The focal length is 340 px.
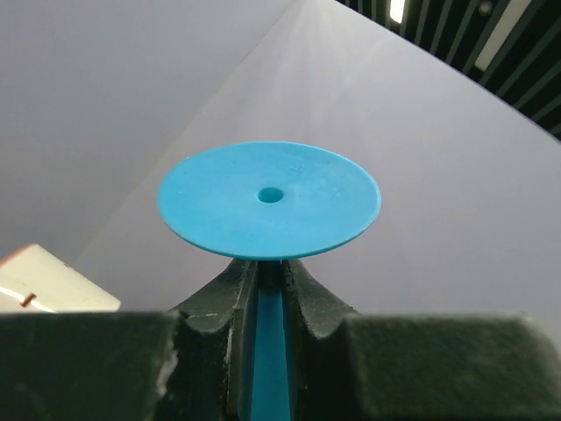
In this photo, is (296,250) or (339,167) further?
(339,167)

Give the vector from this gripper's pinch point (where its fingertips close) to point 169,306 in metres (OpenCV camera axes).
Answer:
(-0.237, 0.195, 0.633)

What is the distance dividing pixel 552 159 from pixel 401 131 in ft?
0.83

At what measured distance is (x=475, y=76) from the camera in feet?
9.96

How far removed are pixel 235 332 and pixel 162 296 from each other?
2.556 ft

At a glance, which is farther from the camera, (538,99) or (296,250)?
(538,99)

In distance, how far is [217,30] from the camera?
0.70 m

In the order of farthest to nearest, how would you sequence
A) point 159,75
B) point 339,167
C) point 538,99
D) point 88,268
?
point 538,99
point 88,268
point 159,75
point 339,167

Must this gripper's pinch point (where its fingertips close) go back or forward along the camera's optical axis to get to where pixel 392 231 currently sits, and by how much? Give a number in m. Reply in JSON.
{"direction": "forward", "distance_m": 0.497}

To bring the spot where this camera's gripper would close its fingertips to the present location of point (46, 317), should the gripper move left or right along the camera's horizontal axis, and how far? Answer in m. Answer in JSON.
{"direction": "left", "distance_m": 0.021}

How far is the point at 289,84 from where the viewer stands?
75.1cm

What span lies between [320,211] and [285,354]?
4.9 centimetres

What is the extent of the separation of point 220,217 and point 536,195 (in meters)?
0.67

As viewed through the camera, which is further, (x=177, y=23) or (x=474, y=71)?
(x=474, y=71)

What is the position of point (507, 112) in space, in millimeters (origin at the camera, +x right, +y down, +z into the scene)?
(416, -179, 606)

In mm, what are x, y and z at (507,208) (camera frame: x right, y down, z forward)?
(409, -8, 594)

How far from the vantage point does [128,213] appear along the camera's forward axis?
0.85 meters

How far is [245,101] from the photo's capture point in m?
0.78

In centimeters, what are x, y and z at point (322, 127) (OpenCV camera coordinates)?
(9.9, -17.7, 71.3)

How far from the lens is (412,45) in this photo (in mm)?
673

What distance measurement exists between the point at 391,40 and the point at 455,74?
0.475 ft

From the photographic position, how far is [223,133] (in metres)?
0.79

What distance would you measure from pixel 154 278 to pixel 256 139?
1.309 ft

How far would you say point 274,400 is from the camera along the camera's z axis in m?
0.11

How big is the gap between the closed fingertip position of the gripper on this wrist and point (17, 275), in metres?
0.47

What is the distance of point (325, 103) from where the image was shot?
71.8 cm

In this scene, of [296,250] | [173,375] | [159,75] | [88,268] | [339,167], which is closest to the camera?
[173,375]
